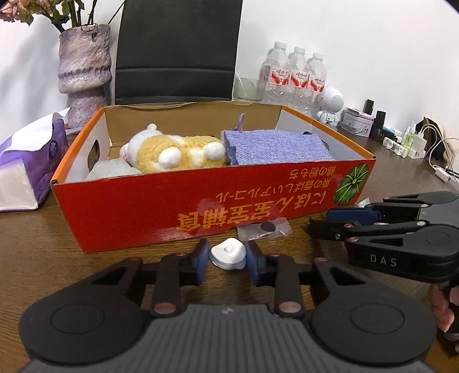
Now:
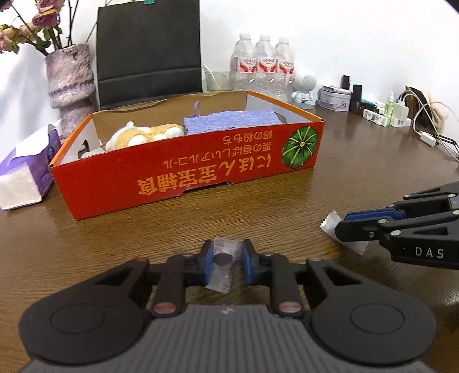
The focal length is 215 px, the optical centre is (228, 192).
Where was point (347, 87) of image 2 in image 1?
[370, 112]
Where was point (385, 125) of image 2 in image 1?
[404, 156]
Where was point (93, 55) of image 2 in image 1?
[115, 39]
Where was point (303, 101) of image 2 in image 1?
[328, 121]
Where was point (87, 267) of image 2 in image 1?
hidden
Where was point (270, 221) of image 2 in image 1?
hidden
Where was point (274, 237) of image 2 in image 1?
hidden
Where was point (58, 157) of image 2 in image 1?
[63, 168]
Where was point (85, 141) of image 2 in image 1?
[96, 141]
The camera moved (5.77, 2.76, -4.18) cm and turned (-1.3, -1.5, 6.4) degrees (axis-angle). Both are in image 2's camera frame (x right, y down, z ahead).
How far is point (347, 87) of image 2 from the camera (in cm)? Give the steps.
Match in image 1: (370, 112)
Lens distortion: too large to triangulate
Depth ≈ 67.5 cm
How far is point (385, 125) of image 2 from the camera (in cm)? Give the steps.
Match in image 1: (404, 156)
Lens distortion: too large to triangulate
Depth ≈ 55.5 cm
